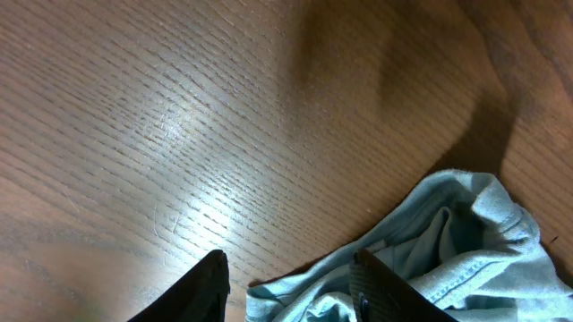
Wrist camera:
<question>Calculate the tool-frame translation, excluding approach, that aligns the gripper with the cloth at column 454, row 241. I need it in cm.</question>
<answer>right 8.8 cm, down 3.2 cm</answer>
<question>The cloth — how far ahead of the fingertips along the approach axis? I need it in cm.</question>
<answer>4.8 cm</answer>
